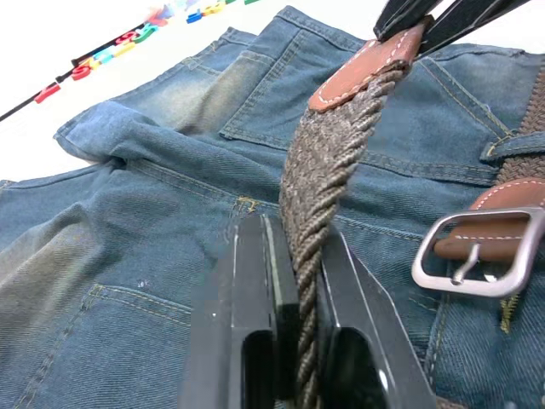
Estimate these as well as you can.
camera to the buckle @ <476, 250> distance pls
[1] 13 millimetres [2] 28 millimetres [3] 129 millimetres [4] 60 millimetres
3

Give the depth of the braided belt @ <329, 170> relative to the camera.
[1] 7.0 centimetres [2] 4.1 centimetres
1

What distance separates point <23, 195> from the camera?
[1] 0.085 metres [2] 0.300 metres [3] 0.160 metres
2

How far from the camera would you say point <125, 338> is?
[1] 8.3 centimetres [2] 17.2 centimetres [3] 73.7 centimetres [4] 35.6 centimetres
2

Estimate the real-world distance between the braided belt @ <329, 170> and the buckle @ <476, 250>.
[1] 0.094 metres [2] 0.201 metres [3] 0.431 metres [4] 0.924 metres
1

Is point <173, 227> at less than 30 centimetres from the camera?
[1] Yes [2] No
1

